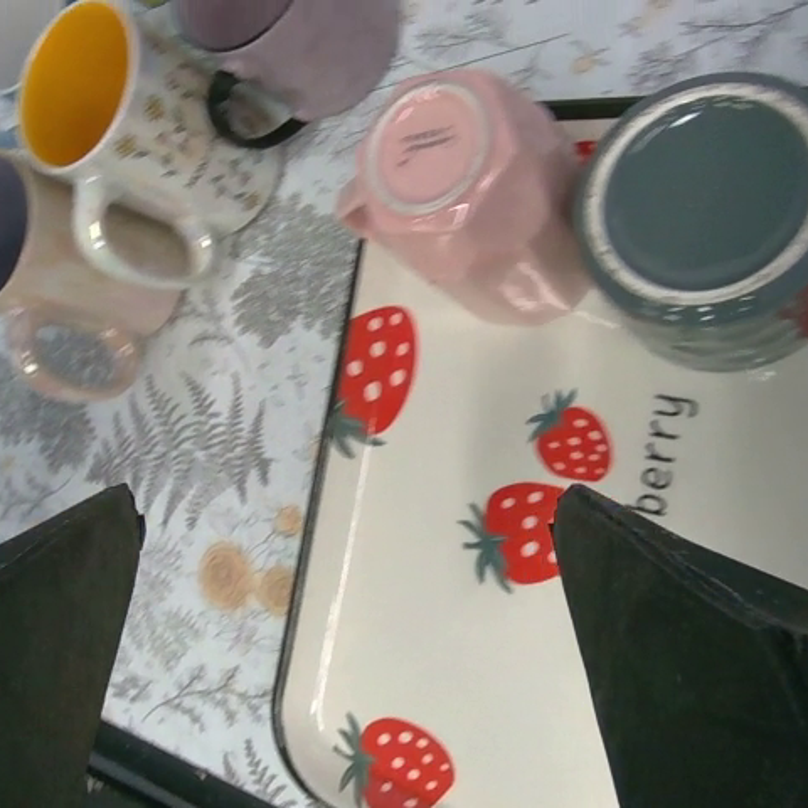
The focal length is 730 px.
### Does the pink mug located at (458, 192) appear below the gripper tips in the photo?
no

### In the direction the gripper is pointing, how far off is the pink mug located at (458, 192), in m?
0.131 meters

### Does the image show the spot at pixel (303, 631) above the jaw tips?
no

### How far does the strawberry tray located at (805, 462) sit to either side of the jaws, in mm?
178 millimeters right

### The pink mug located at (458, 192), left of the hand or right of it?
right

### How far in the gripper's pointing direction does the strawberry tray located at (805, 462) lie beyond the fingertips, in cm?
8.3 centimeters

